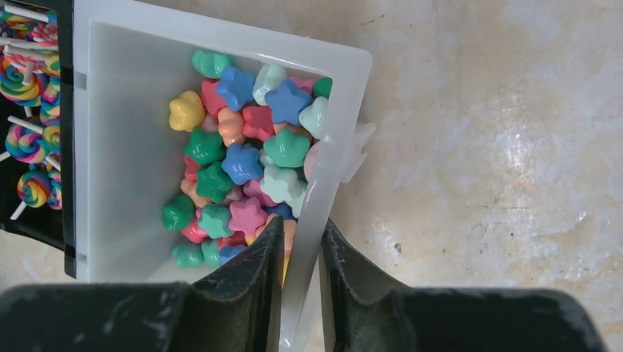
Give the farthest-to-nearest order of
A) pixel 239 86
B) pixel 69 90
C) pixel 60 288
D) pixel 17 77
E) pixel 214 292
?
pixel 17 77, pixel 239 86, pixel 69 90, pixel 214 292, pixel 60 288

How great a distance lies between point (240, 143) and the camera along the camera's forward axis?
0.599 ft

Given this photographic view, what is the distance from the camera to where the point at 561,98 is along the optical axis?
0.488ft

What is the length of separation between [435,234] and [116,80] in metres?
0.18

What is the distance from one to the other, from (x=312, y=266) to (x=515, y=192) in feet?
0.38

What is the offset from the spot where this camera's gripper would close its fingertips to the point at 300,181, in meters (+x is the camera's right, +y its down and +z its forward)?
(-0.002, -0.019, 0.025)

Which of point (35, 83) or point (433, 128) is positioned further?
point (35, 83)

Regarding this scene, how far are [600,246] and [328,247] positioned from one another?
150mm

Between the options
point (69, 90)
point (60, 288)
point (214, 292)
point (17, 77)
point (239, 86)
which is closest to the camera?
point (60, 288)

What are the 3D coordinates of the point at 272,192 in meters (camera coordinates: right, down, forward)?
(-0.022, 0.008, 0.174)

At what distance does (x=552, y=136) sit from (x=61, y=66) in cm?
22.6

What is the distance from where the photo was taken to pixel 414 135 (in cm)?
17.3

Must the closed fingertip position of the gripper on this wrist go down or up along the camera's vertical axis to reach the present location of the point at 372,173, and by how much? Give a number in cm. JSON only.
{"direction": "up", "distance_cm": 2.3}

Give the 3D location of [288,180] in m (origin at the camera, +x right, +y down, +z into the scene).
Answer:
(-0.012, 0.001, 0.169)

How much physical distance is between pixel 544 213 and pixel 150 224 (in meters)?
0.22

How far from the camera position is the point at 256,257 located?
0.09 meters

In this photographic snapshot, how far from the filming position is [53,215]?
0.764 feet

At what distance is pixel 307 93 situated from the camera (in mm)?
160

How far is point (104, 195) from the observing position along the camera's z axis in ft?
0.51

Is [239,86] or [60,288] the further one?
[239,86]

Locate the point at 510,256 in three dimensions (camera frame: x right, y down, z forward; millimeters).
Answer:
(109, 43, 172)

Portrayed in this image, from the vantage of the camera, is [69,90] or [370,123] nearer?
[69,90]

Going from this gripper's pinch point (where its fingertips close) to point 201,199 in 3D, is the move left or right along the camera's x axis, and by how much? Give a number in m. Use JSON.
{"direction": "left", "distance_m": 0.065}

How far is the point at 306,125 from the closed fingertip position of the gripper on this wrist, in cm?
4.8

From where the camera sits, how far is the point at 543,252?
16.7 centimetres

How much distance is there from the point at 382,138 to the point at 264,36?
9.1 cm

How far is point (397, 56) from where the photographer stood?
16.6cm
